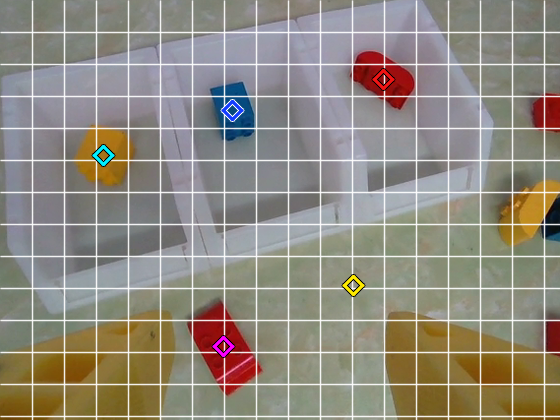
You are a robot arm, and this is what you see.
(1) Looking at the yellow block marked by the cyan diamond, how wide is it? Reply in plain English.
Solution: Width-wise, the yellow block marked by the cyan diamond comes in at 1.7in.
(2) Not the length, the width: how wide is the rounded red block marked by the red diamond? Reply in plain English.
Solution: In reality, the rounded red block marked by the red diamond is 1.4in wide.
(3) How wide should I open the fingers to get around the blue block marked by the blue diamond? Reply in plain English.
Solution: The width across the blue block marked by the blue diamond works out to 1.3in.
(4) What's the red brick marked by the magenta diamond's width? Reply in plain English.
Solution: Side to side, the width of the red brick marked by the magenta diamond is about 1.3in.
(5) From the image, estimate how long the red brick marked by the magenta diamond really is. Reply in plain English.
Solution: Judging from the image, the red brick marked by the magenta diamond is about 2.5in long.
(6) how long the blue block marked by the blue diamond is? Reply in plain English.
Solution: At full length, the blue block marked by the blue diamond measures close to 1.9in.
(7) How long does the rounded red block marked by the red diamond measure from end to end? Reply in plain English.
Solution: The true length of the rounded red block marked by the red diamond, not its pixel size, is 2.5in.
